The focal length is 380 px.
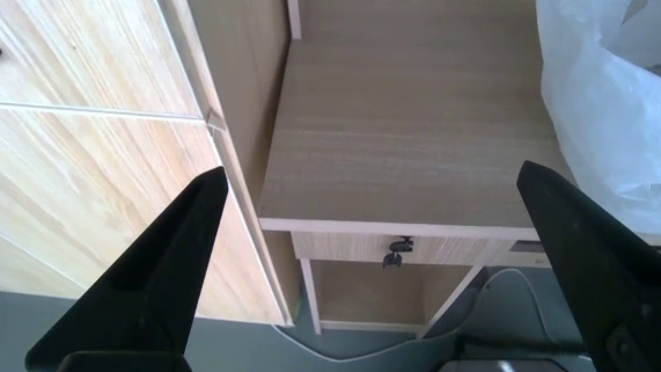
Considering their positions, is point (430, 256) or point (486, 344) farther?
point (486, 344)

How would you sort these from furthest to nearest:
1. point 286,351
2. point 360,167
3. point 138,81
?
point 286,351 → point 360,167 → point 138,81

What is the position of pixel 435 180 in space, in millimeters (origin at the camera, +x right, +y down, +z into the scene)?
(127, -6, 459)

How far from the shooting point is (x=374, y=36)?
24.45 inches

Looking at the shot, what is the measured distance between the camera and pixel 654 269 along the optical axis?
82mm

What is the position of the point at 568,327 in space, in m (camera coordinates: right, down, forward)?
(0.661, 0.392, 1.039)

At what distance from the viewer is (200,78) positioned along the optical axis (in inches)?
13.47

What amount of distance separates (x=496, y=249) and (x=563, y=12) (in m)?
0.291

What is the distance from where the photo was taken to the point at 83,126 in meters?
0.392

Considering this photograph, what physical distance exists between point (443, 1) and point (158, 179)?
562 millimetres

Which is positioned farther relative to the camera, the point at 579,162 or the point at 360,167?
the point at 360,167

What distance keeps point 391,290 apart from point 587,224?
36.66 inches

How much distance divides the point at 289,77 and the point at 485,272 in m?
0.875

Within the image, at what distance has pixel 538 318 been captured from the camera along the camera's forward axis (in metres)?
1.050

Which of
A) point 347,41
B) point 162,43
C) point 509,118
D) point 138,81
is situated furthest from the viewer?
point 347,41

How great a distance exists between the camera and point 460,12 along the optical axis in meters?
0.666

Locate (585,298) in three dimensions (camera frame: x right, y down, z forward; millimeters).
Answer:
(64, 28, 94)

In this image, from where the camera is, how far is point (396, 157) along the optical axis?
0.480 m

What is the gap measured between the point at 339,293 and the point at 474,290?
412 millimetres

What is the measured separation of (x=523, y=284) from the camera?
1107mm

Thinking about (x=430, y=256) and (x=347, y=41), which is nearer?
(x=430, y=256)

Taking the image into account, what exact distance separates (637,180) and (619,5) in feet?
0.854

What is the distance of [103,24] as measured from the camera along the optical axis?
0.289 m
